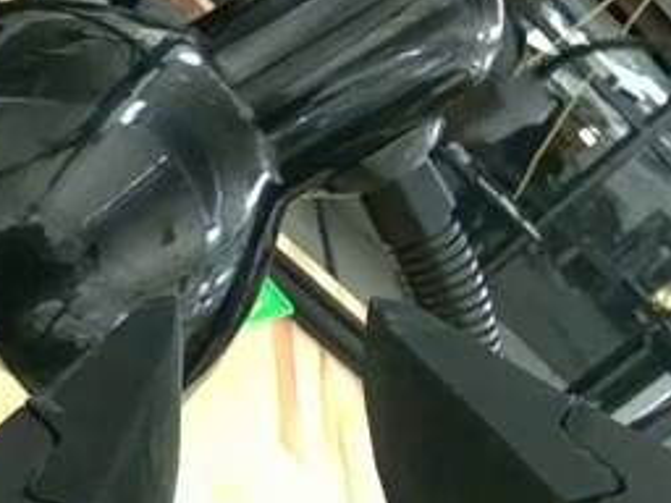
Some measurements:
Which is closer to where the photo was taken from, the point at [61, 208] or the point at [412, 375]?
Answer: The point at [412, 375].
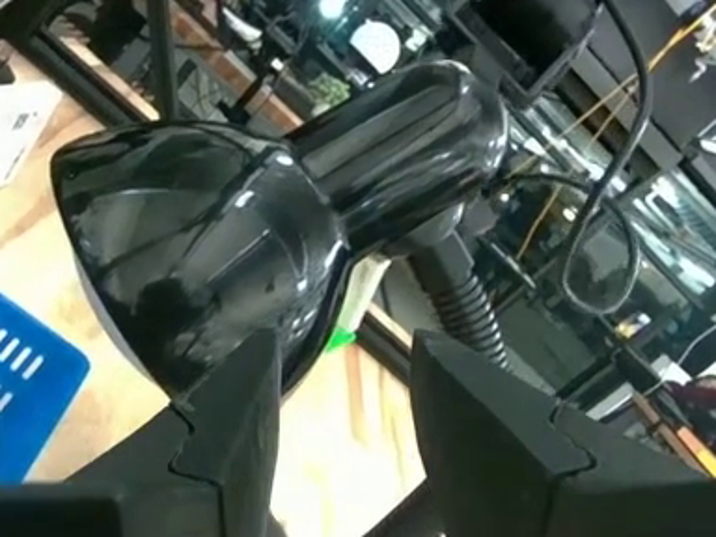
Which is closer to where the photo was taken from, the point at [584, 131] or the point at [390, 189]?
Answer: The point at [390, 189].
